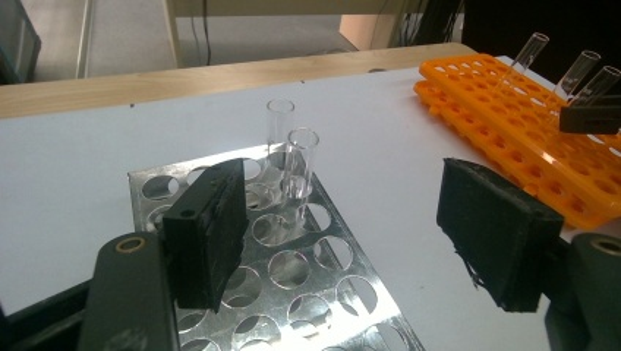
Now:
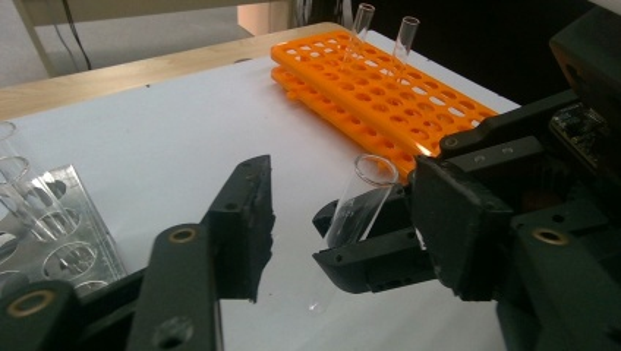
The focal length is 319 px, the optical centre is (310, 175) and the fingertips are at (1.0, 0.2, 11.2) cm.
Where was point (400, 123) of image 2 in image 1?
[555, 154]
